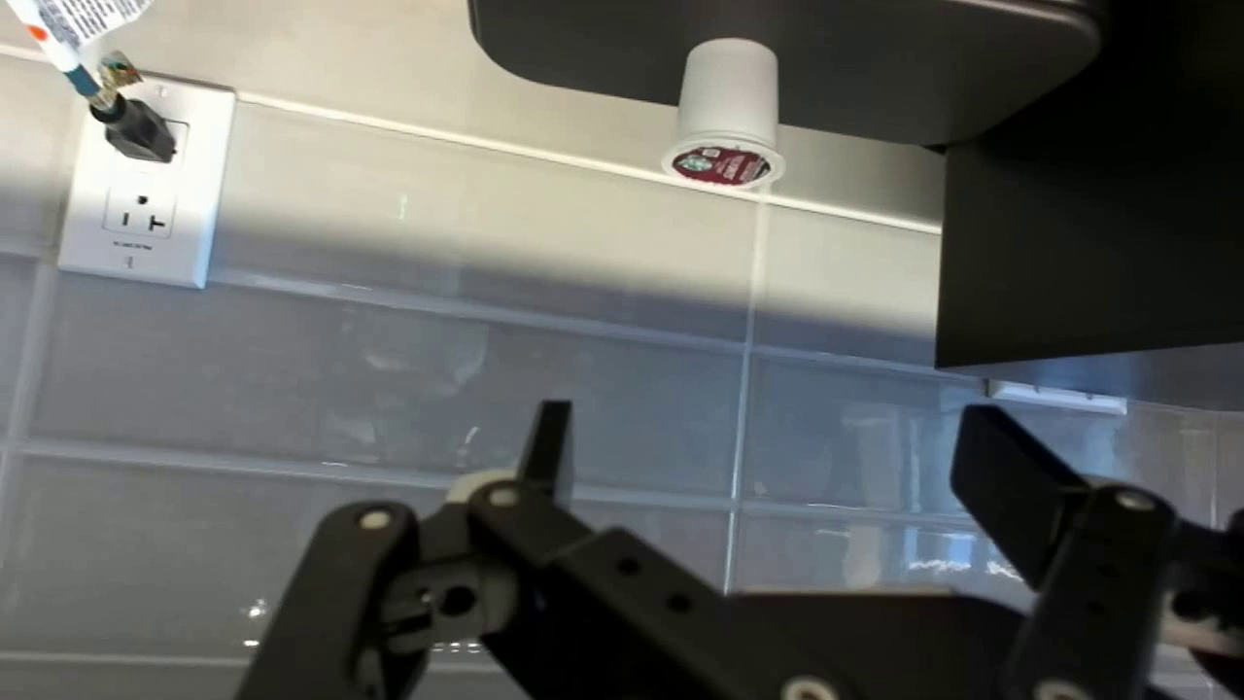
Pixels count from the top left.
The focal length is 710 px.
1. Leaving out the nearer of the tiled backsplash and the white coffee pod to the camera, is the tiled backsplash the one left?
yes
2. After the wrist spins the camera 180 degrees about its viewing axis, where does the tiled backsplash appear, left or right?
right
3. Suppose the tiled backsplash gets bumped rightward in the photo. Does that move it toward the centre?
yes
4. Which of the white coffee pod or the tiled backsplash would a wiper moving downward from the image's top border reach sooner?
the white coffee pod
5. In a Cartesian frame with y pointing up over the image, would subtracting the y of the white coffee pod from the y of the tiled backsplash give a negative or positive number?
negative
